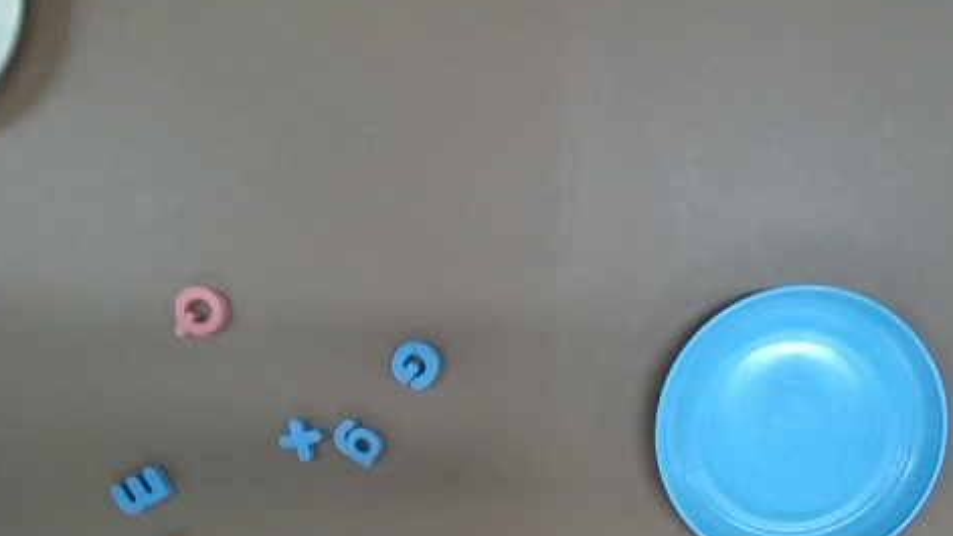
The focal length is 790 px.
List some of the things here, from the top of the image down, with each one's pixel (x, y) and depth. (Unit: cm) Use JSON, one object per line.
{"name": "pink letter", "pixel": [201, 312], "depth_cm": 53.8}
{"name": "blue plus sign", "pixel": [304, 439], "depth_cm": 54.7}

